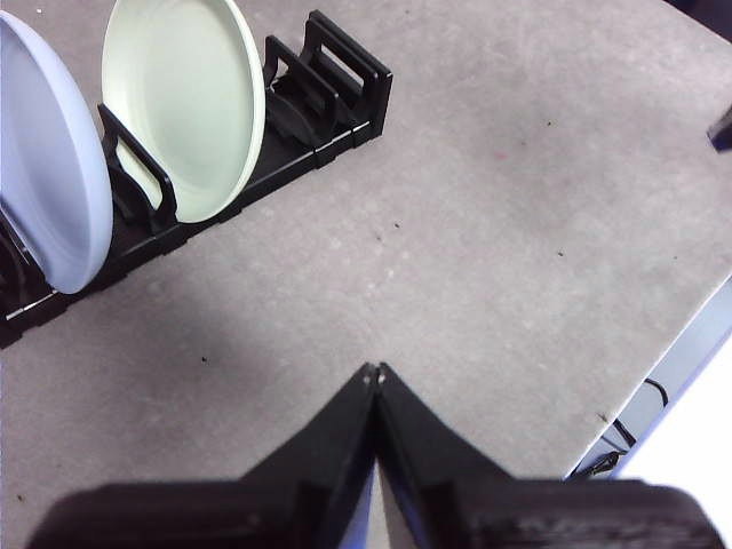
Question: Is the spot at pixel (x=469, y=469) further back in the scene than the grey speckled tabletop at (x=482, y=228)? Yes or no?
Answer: no

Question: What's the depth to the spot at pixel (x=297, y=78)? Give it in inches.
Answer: 21.9

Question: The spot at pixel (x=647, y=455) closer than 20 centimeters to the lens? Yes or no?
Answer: no

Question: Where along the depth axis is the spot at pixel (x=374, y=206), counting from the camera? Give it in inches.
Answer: 20.2

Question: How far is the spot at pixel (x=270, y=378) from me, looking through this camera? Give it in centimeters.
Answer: 41.3

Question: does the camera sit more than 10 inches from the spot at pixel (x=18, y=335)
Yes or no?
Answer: yes

